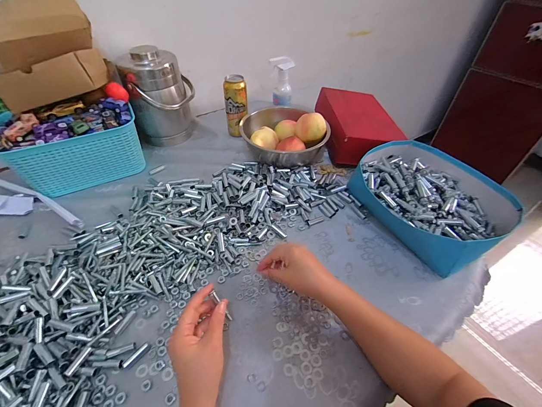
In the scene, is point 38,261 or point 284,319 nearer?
point 284,319

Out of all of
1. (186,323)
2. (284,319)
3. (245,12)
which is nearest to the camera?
(186,323)

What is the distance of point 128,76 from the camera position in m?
0.634

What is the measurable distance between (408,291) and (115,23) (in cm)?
91.7

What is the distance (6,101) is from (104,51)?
0.855ft

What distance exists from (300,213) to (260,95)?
0.637m

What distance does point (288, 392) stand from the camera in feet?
1.184

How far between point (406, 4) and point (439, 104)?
32.83 inches

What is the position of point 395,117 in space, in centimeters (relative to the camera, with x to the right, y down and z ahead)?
(101.3, -69.7, 210.8)

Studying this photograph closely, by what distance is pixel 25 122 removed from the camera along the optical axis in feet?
1.763

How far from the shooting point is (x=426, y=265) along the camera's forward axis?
19.80 inches

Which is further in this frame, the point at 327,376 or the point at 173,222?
the point at 173,222

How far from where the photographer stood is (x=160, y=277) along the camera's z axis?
0.460 m

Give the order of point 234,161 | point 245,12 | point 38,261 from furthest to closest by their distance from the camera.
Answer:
point 245,12, point 234,161, point 38,261

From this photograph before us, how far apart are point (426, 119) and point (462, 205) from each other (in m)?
1.824

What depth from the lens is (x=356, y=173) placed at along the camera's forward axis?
582 mm

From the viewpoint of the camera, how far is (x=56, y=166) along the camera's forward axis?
22.23 inches

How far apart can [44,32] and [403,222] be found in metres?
0.769

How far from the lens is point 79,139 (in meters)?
0.559

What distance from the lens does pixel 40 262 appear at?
483mm

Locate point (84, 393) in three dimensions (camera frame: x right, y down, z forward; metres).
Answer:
(-0.250, 0.254, 0.346)

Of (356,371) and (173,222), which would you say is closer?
(356,371)

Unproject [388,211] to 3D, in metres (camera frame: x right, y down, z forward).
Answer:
(0.228, 0.015, 0.500)
